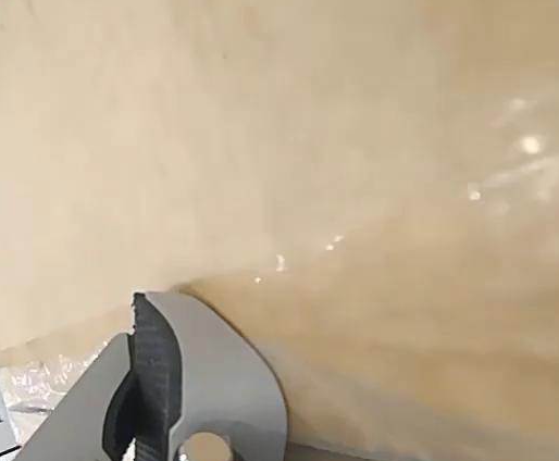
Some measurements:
Ranking the surface at [4, 23] and the surface at [117, 2] by distance from the camera, which comes out farther?
the surface at [4, 23]
What depth does the camera see the surface at [54, 376] at?
7.6in
The surface at [389, 406] nearer to the lens than the surface at [114, 169]? True or false?
true
distance the surface at [389, 406] and the surface at [336, 315]
0.7in
Depth of the surface at [336, 315] from the viewer?
3.6in
Find the real distance, not the image one, between the surface at [117, 2] and the surface at [54, 376].
5.6in
Let me know whether the surface at [430, 90] is farther from the camera than 1.4in. True or false?
true
